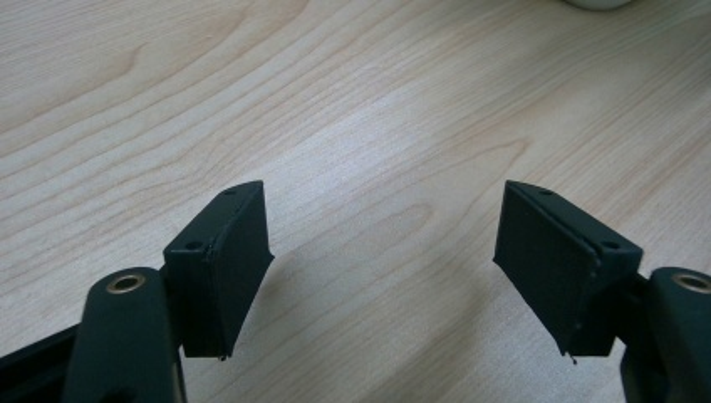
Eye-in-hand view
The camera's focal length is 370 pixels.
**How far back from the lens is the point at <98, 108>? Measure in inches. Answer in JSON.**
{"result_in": 5.4}

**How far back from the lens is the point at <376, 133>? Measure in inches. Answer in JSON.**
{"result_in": 5.4}

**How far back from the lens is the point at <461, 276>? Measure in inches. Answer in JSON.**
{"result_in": 4.4}

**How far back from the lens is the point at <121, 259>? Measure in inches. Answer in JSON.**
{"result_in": 4.3}

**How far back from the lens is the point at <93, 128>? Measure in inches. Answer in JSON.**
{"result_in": 5.3}

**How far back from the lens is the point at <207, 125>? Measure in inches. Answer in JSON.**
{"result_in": 5.4}

